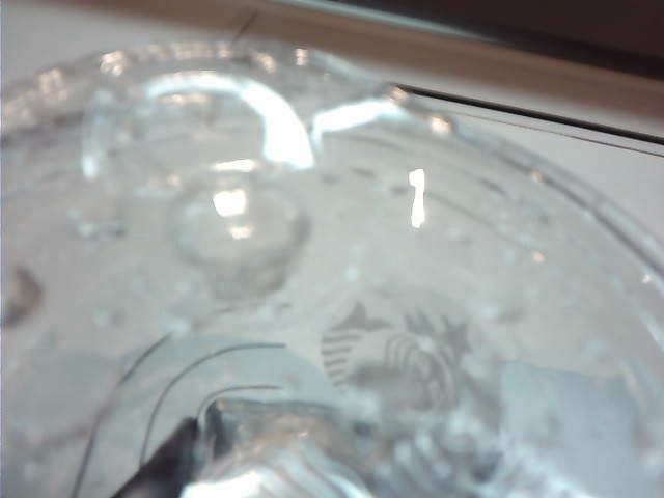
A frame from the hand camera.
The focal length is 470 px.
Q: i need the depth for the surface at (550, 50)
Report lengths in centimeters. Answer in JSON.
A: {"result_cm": 43.7}
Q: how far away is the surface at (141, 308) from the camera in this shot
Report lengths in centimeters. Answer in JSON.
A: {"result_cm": 17.7}
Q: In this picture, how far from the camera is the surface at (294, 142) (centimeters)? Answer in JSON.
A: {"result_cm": 28.1}
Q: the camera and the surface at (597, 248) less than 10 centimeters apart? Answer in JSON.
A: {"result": false}
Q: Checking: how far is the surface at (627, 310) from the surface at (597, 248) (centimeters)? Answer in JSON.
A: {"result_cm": 4.3}
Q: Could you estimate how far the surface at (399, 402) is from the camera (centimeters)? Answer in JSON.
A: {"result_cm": 16.0}
